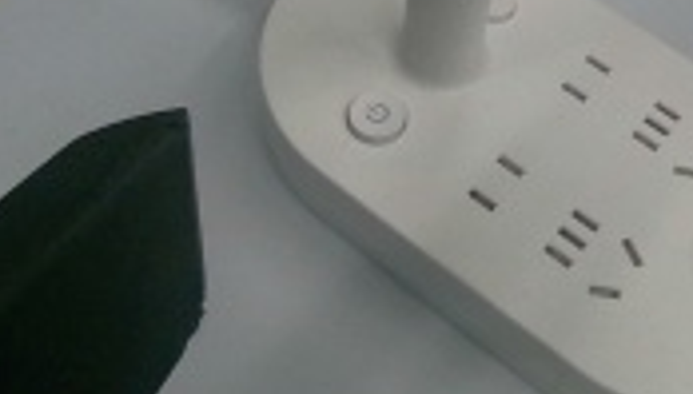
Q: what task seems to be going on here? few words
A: Unclear, no action visible
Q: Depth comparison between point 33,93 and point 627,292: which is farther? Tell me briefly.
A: Measured from the camera, the farther of point 33,93 and point 627,292 is point 33,93.
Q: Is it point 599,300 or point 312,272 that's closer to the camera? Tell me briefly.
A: Between point 599,300 and point 312,272, the lens is nearest to point 599,300.
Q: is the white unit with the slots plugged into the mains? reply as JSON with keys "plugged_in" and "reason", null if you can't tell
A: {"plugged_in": null, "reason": "no cord or wall outlet is visible, so the photo can't show it"}
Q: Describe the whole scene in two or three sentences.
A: A white unit with a rounded end, several socket slots and a round power button sits on a pale surface, with a thick white post rising from it. A dark green, pointed, leaf-like shape comes in from the left. The picture is soft and a bit blurry.
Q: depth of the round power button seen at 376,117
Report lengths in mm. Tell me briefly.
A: The round power button seen at 376,117 appears at a camera distance of 230 millimetres.
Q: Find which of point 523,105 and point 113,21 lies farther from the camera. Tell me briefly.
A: Ranking point 523,105 and point 113,21 by depth, the farther comes out as point 113,21.
